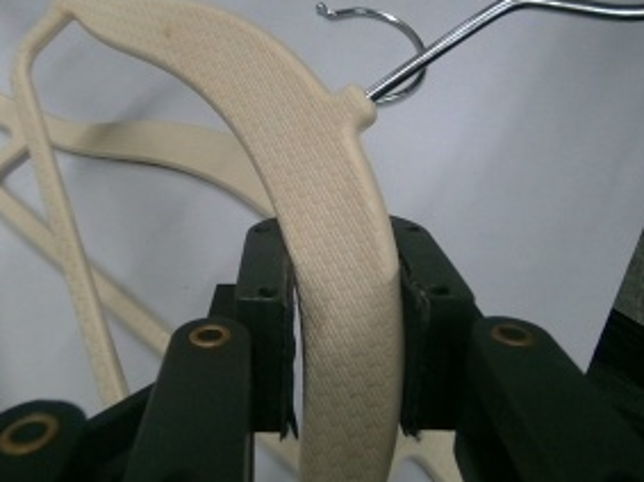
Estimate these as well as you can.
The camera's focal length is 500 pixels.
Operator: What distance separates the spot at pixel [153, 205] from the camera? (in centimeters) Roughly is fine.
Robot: 15
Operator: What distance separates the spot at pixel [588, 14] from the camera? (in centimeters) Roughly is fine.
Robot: 21
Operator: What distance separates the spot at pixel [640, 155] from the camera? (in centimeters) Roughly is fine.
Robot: 18
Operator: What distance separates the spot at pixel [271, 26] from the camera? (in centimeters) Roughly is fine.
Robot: 19
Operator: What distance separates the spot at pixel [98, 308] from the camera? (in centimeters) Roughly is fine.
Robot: 14
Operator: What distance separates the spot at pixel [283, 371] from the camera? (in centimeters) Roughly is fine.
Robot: 7
